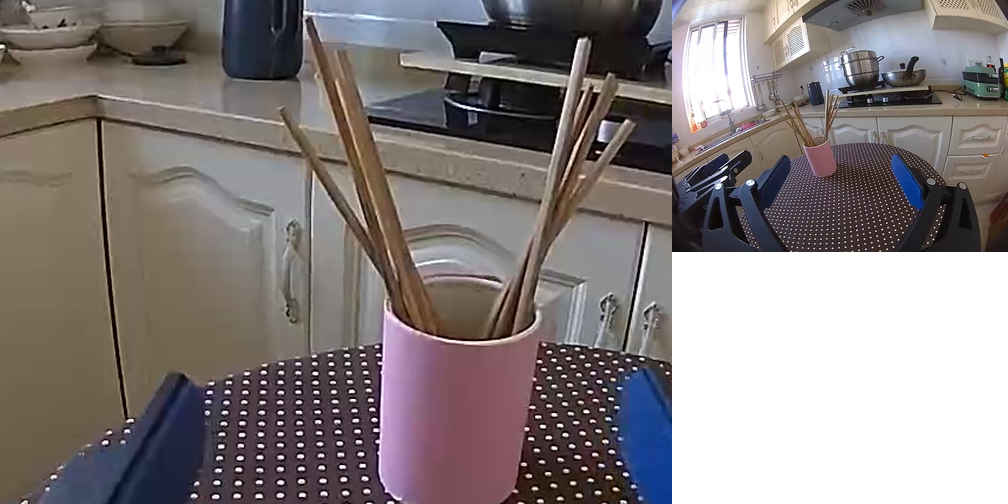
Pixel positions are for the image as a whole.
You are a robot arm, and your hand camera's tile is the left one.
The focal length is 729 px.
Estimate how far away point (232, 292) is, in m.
1.015
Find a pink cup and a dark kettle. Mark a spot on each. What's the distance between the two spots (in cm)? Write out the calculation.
Pink cup: at (458, 423), depth ≈ 35.0 cm
Dark kettle: at (262, 13), depth ≈ 119.1 cm
Offset across the image ≈ 50.1 cm
Depth offset = 119.1 − 35.0 = 84.1 cm
Straight-line distance = √(offset across the image² + depth offset²) = √(50.1² + 84.1²) = 97.9 cm
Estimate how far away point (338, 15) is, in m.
1.511
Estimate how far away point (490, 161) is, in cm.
77.4
